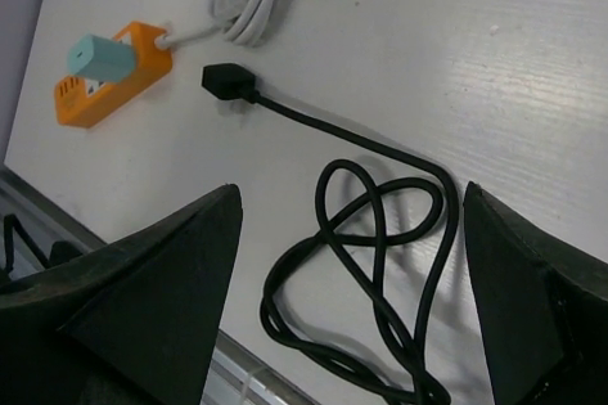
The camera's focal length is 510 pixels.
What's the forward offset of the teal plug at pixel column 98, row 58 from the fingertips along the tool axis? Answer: Something like 24.8 centimeters.
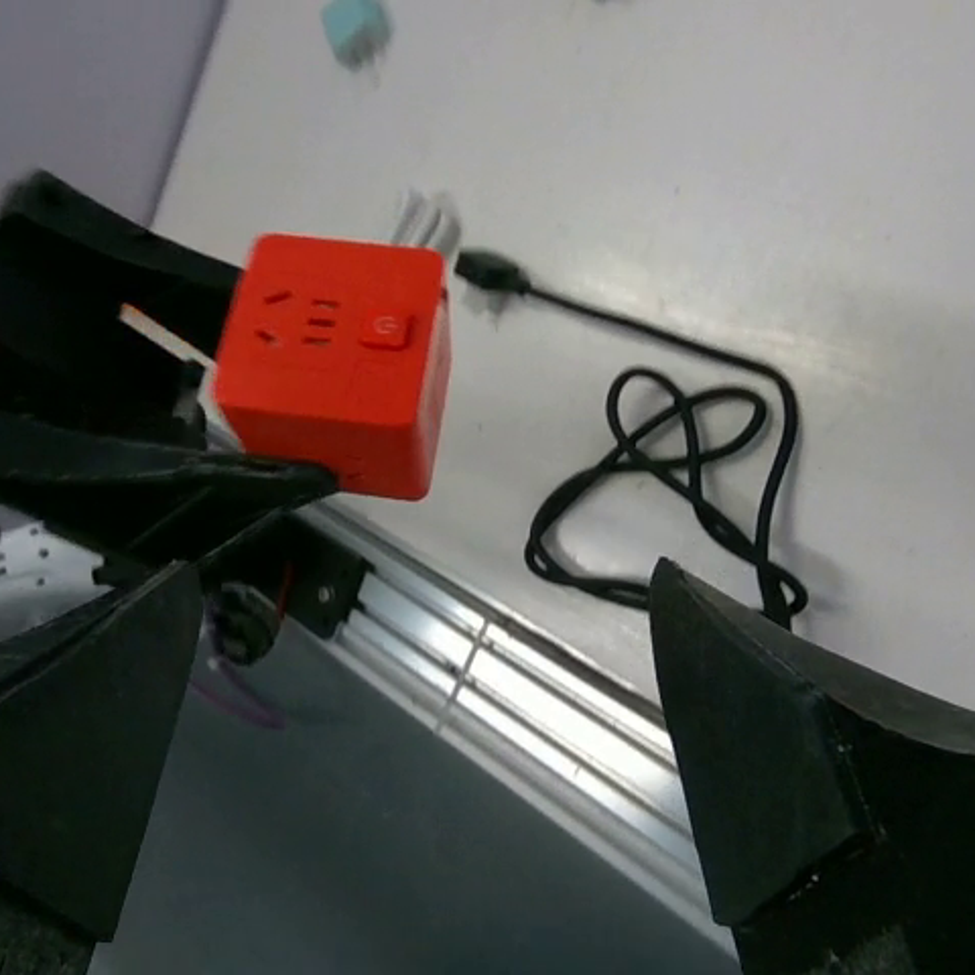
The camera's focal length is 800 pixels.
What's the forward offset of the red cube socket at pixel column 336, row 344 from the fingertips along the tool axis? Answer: Something like 9.2 centimeters.
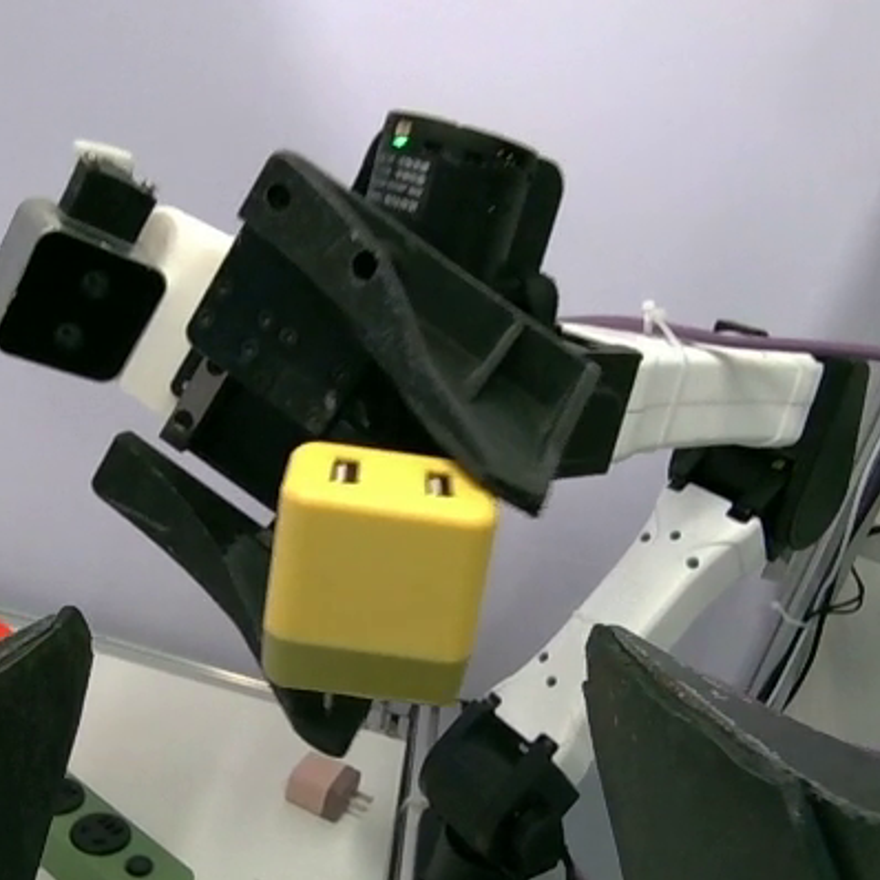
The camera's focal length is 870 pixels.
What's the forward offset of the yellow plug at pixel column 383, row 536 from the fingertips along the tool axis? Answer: Something like 1.8 centimeters.
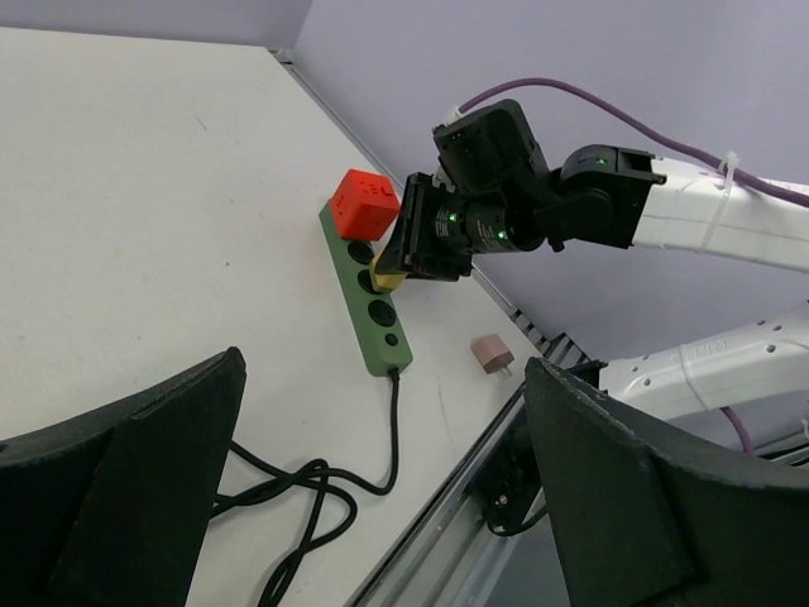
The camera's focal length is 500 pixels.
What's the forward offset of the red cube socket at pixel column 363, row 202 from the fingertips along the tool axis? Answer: Something like 37.1 centimeters.
